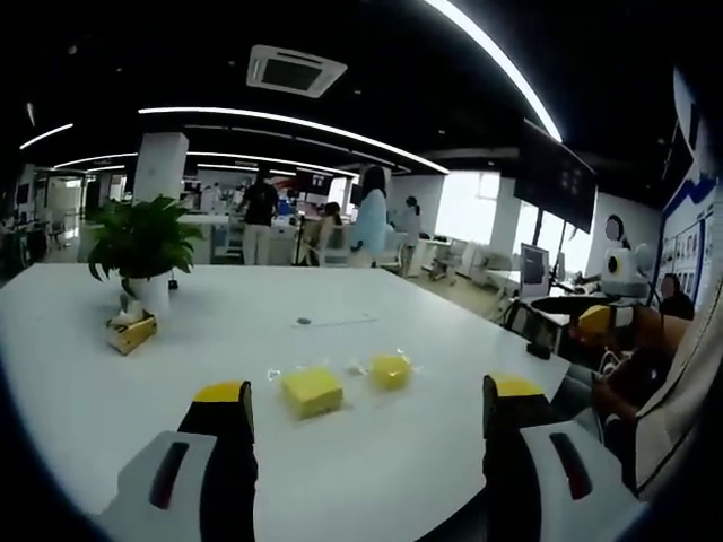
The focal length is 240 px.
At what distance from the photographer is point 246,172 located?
549.7 centimetres

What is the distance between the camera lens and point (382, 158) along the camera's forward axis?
6.143 meters

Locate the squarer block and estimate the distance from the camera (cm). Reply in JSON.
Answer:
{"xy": [312, 390], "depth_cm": 35.6}

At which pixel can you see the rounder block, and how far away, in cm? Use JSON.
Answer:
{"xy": [390, 369], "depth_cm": 45.5}

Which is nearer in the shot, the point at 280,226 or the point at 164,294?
the point at 164,294

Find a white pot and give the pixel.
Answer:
[149,291]

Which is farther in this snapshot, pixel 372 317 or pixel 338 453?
pixel 372 317

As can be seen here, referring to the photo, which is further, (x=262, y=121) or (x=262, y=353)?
(x=262, y=121)

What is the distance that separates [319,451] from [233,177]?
669.8cm

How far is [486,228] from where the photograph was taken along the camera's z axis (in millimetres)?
5024

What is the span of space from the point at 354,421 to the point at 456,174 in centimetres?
646.4

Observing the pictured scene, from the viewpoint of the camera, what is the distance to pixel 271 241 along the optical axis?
305.6 centimetres

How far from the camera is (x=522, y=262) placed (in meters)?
0.871

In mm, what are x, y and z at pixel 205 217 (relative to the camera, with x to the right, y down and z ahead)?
(-2394, -802, 2915)

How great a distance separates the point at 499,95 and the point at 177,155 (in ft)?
19.750

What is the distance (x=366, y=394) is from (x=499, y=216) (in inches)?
215.95

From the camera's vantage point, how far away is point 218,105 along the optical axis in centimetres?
267.1

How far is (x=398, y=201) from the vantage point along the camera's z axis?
7.183 meters

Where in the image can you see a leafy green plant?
(141,239)

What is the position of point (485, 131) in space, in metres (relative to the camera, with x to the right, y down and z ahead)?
(2.040, -2.394, 3.222)

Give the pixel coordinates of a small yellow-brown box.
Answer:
[132,333]

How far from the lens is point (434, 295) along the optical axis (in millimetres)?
1135
